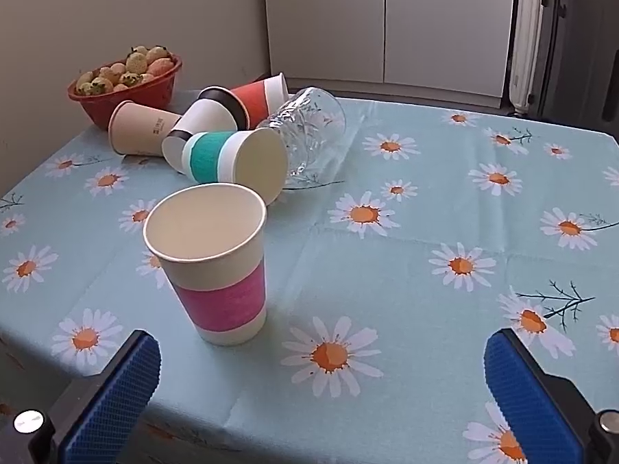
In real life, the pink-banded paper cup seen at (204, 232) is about 10 cm long.
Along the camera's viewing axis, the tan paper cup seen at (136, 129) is 46 cm out.
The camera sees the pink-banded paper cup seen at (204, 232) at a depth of 27 cm.
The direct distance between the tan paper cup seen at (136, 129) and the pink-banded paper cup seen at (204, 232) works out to 27 cm.
